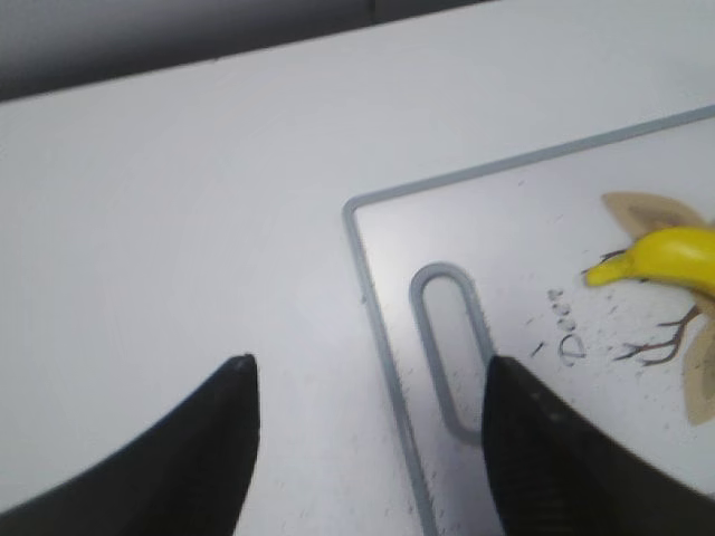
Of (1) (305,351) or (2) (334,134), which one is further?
(2) (334,134)

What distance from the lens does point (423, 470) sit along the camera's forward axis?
1.044 feet

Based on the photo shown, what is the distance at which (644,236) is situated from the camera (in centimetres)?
30.7

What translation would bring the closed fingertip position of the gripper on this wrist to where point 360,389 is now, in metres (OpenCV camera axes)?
(-0.003, 0.052, 0.214)

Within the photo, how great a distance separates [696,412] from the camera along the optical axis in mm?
308

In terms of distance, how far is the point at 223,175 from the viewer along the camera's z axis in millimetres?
375

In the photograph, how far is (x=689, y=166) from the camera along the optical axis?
0.336m

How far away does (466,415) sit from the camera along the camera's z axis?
32.2cm

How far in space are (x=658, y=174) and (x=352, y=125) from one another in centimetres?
19.4

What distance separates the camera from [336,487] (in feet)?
1.069

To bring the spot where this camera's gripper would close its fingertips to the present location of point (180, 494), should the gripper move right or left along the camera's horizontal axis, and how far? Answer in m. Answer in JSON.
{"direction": "left", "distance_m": 0.029}

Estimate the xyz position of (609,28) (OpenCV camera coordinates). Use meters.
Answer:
(0.165, -0.148, 0.367)

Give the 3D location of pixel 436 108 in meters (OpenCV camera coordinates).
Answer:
(0.050, -0.095, 0.368)

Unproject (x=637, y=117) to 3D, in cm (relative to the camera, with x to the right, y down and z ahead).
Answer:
(17.5, -8.5, 35.1)

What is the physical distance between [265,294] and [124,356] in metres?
0.099

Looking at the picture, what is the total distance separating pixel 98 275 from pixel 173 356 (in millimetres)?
78

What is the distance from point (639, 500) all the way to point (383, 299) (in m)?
0.274

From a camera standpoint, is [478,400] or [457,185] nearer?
[478,400]

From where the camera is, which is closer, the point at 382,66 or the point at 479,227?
the point at 479,227

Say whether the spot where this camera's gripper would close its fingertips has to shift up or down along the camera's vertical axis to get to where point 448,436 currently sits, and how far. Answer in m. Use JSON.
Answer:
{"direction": "down", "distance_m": 0.075}

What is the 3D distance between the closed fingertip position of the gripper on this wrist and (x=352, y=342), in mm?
222

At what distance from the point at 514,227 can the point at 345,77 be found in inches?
6.09

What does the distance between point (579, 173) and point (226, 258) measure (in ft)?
0.760

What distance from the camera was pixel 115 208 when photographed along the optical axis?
0.378 m

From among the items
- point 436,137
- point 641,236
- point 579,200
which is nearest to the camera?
point 641,236

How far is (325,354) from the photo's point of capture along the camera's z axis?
34.2 centimetres

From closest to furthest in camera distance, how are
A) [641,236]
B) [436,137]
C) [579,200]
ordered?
[641,236] → [579,200] → [436,137]
